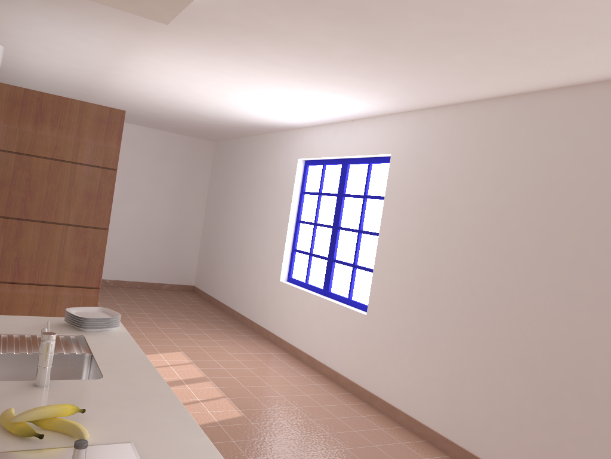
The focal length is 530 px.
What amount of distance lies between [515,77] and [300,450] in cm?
267

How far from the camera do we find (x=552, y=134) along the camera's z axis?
129 inches

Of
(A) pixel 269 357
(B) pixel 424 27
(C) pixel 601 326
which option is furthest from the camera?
(A) pixel 269 357

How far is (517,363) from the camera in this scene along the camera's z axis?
3292 mm

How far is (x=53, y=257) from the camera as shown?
3.40 meters

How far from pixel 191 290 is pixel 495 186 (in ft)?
20.3

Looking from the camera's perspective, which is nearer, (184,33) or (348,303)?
(184,33)

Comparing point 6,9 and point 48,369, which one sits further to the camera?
point 6,9

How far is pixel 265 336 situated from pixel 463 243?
10.4 ft

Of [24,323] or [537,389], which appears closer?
[24,323]

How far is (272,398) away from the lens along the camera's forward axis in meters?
4.25

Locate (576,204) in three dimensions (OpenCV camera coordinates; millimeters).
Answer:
(1578, -144, 3079)

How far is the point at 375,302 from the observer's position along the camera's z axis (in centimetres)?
458

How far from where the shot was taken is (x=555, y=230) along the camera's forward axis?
3.17 meters

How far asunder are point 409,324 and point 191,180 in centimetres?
539

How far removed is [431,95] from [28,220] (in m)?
2.87

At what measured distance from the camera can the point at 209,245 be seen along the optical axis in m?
8.35

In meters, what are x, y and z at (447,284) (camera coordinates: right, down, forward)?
(1.04, 0.40, 3.88)

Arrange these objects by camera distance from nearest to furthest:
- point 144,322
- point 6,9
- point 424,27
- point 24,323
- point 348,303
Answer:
point 24,323 < point 424,27 < point 6,9 < point 348,303 < point 144,322

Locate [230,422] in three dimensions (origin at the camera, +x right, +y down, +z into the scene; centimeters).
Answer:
(-52, 133, 366)

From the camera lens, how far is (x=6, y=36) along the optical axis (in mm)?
4017

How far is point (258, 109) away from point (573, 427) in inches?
153

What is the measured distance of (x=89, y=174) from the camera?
3455 millimetres
